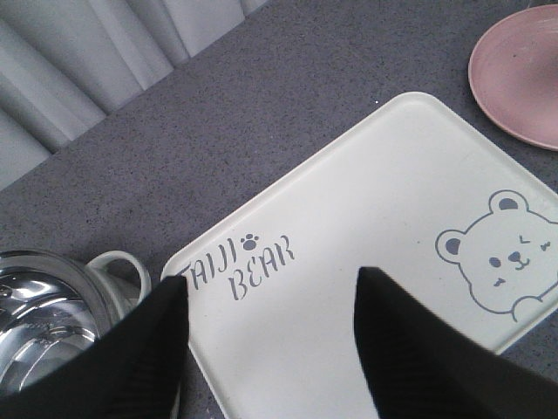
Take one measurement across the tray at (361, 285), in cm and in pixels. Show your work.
True size ≈ 37.8 cm
Endpoints: (213, 391), (524, 170)
Size in pixels = √((524 - 213)² + (391 - 170)²) = 382 px
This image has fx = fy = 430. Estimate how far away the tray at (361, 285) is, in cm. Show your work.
Depth = focal length · true size / size in pixels = 430 · 37.8 / 382 = 42.5 cm
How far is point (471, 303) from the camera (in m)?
0.405
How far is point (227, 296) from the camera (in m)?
0.463
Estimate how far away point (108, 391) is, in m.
0.065
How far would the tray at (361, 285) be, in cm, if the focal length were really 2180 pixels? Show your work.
Depth = focal length · true size / size in pixels = 2180 · 37.8 / 382 = 215.7 cm
